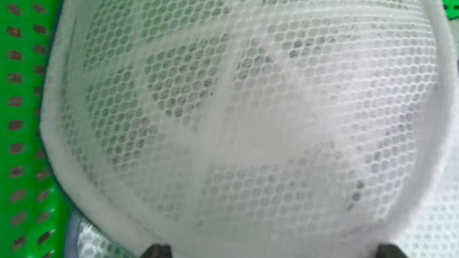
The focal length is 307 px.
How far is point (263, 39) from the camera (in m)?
0.095
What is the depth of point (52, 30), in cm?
11.6
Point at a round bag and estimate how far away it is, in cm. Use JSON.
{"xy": [248, 78], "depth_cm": 9.4}
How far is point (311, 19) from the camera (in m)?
0.098
